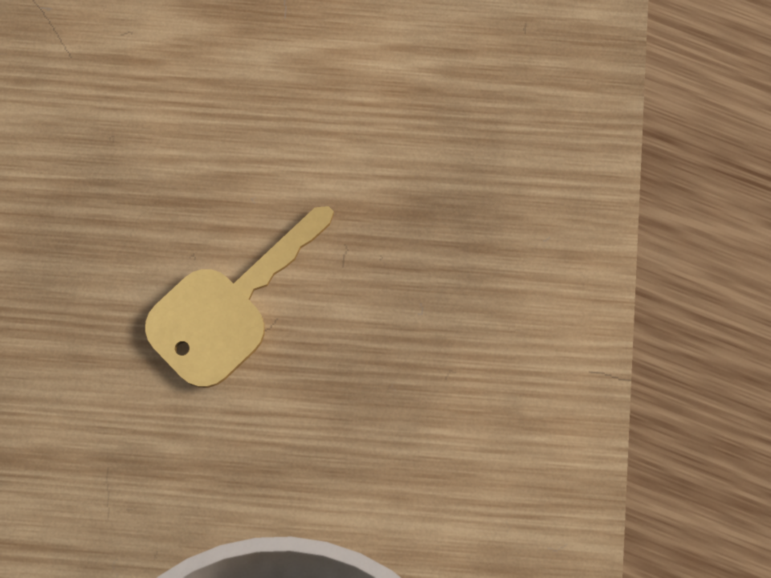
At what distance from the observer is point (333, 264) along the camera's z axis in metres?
0.410

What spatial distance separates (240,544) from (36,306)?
11.8cm

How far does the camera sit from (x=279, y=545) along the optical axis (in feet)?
1.055

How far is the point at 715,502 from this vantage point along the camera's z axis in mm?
400

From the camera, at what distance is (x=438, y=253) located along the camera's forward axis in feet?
1.347

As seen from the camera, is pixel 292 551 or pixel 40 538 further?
pixel 40 538

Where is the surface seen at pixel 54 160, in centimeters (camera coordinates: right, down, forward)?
(-9.2, -3.6, 41.4)

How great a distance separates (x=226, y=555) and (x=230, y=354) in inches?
3.54

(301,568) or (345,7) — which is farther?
(345,7)

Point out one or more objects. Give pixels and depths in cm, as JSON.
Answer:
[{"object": "key", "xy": [222, 311], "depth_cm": 40.3}]

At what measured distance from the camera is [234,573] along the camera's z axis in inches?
13.31

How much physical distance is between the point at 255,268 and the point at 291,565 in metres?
0.097

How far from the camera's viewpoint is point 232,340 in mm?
402

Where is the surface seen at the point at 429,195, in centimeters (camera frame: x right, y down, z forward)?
(1.2, -2.6, 41.3)

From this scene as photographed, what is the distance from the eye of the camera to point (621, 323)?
0.407m

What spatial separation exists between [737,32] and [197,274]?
16.7 centimetres

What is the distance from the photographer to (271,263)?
0.406 metres
